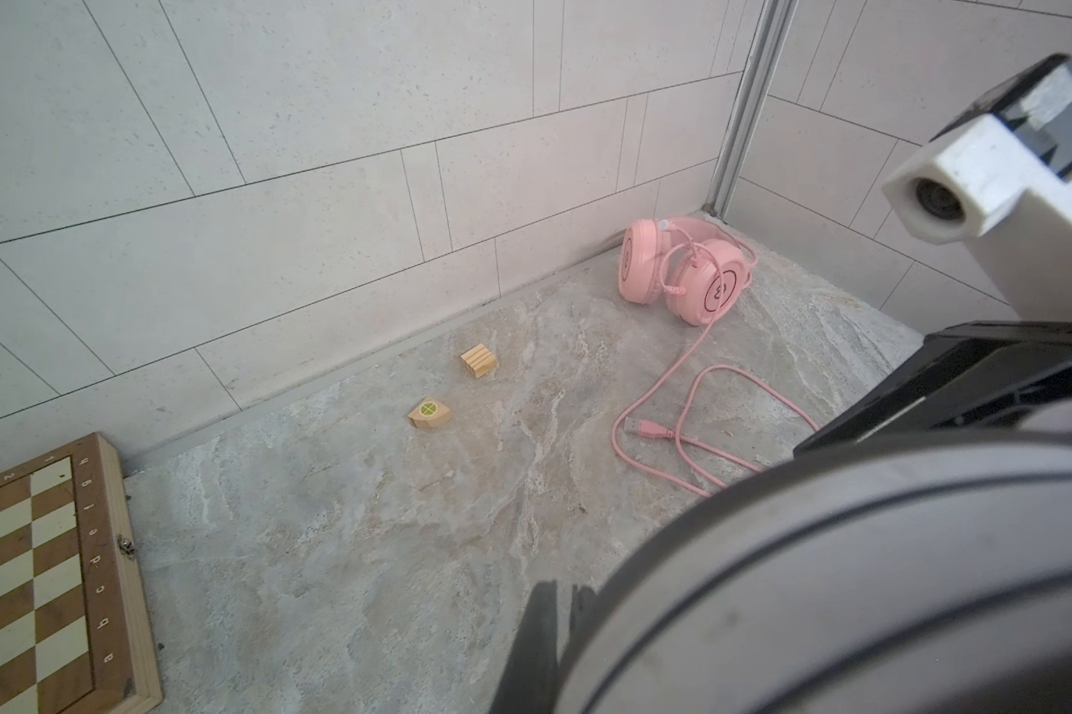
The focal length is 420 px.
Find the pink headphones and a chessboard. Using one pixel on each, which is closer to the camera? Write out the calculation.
Pink headphones: pixel (712, 279), depth ≈ 49.3 cm
Chessboard: pixel (64, 652), depth ≈ 27.4 cm
Comparison: 27.4 < 49.3
Answer: chessboard
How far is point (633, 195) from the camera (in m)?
0.66
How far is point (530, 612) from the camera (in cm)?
8.3
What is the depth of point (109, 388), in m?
0.38
